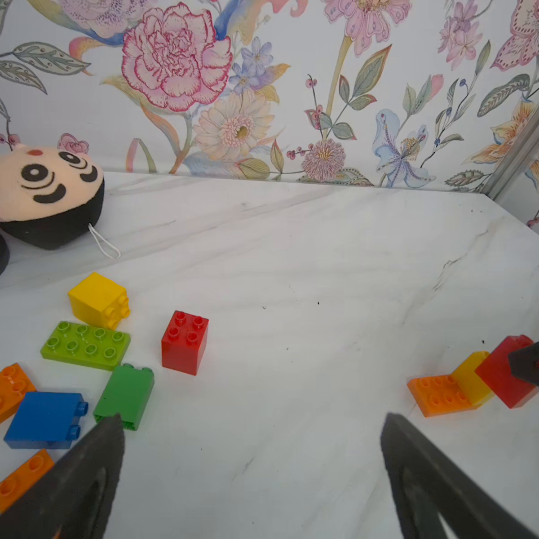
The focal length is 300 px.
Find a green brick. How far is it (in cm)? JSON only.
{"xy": [83, 345], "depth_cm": 25.9}
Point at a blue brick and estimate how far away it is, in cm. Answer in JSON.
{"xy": [44, 427], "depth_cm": 20.6}
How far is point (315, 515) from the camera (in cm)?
21.2
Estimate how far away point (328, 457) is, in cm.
24.0
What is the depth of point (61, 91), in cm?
42.9
